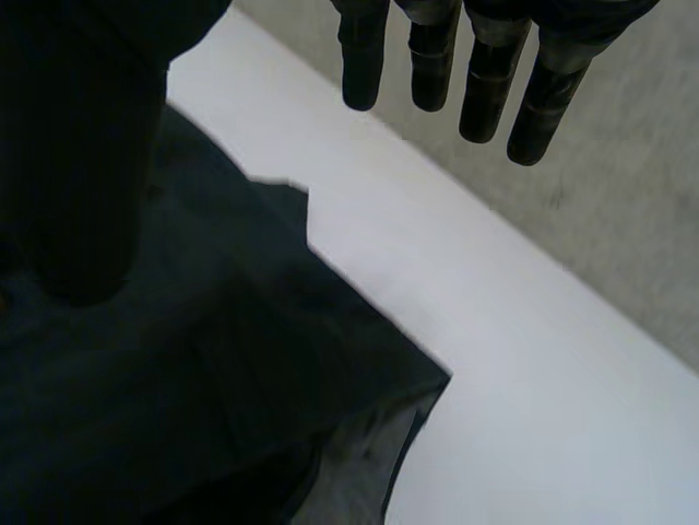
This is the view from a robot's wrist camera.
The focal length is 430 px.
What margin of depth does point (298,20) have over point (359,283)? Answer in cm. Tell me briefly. About 30.0 cm further away.
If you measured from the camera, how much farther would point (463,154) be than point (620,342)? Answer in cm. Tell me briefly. 10.9 cm, approximately.
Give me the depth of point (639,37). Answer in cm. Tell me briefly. 50.6 cm.
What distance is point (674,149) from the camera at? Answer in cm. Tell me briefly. Roughly 51.7 cm from the viewpoint.
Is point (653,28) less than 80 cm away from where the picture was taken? Yes
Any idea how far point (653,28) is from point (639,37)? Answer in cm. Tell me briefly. Best guess: 1.4 cm.
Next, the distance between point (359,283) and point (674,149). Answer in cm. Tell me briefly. Just about 42.0 cm.
